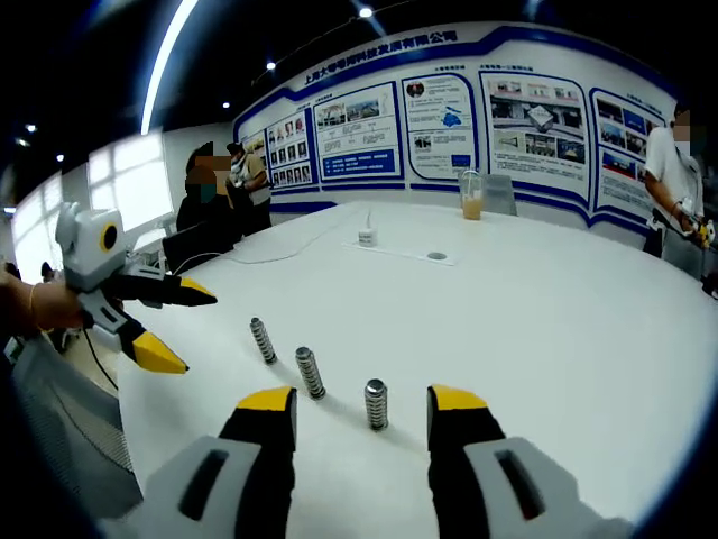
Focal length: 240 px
I'd like the distance from the camera to the spot at pixel (250, 262).
[A] 264 mm
[B] 552 mm
B
Along the viewing direction, how far away is the spot at pixel (425, 257)?
[A] 475 mm
[B] 858 mm
A
Estimate the distance from the camera to the spot at pixel (424, 283).
[A] 1108 mm
[B] 648 mm
[C] 1894 mm
[D] 379 mm
D
Say which is more distant from the camera: the spot at pixel (448, 201) or the spot at pixel (295, 168).
[A] the spot at pixel (295, 168)
[B] the spot at pixel (448, 201)
A
So how far away from us is the spot at pixel (318, 184) in this picture?
[A] 713 mm
[B] 1449 mm
[C] 2945 mm
C
How far away from the viewer does the spot at pixel (448, 227) sit?
[A] 681 mm
[B] 1270 mm
[C] 365 mm
A
In three-dimensional space, how far apart are the spot at pixel (448, 201) and the spot at pixel (295, 168)?
[A] 1509 mm
[B] 2202 mm
B
